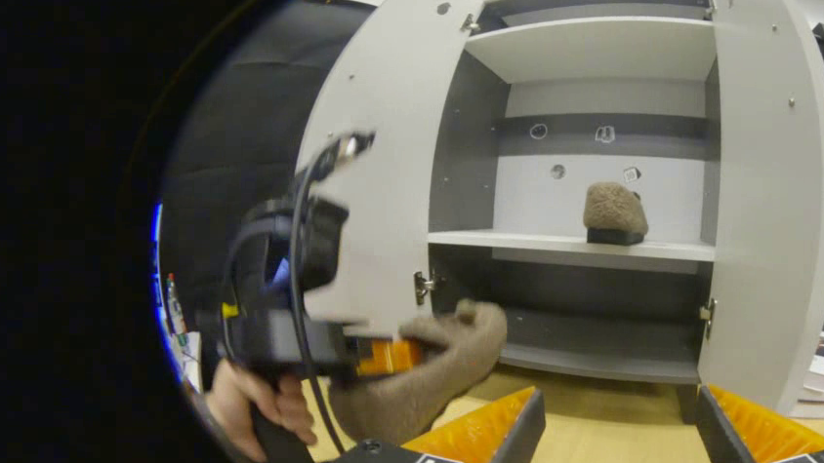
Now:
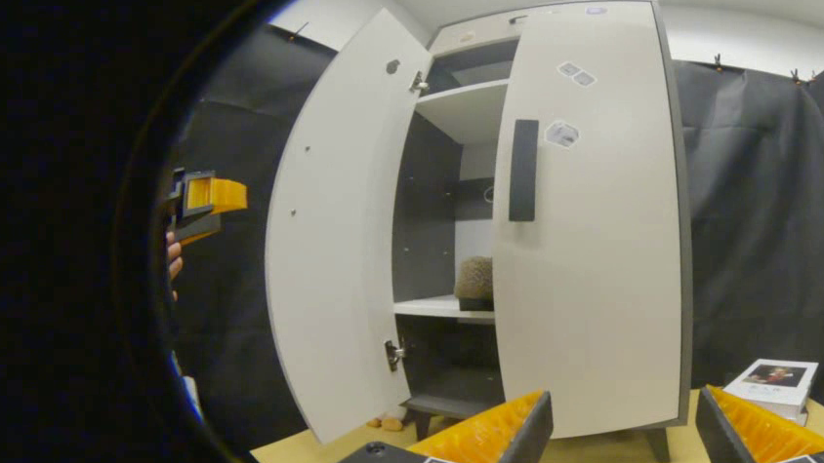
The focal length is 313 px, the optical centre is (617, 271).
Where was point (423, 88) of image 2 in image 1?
[473, 28]
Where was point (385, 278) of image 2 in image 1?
[421, 207]
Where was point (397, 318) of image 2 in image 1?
[430, 247]
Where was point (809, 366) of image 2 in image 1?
out of view
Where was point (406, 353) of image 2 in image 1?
[435, 286]
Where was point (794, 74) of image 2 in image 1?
out of view
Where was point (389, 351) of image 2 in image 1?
[417, 283]
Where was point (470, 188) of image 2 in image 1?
[515, 125]
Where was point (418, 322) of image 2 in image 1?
[452, 256]
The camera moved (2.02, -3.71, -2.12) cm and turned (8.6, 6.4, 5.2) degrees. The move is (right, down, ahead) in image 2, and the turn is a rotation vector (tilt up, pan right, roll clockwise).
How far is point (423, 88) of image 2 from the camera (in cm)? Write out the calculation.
Same point in image 1: (473, 28)
Lens distortion: too large to triangulate
Estimated depth ≈ 43.9 cm
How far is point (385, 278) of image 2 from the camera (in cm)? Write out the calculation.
Same point in image 1: (421, 207)
Lens distortion: too large to triangulate
Estimated depth ≈ 42.9 cm
